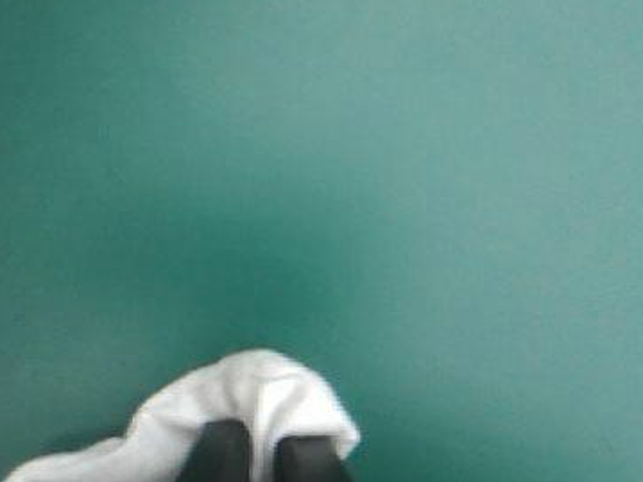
From the viewpoint of this photo, the T-shirt at pixel (221, 407) is 117 mm away.
In camera coordinates, the point at (418, 456) has a depth of 121 mm.
From the viewpoint of this photo, the point at (99, 131) is 117 mm away.
distance from the T-shirt at pixel (221, 407) to the point at (366, 228) is roughly 31 mm
In this image, the depth of the point at (260, 223) is roughly 119 mm.
The point at (368, 196) sits 119 mm from the camera.
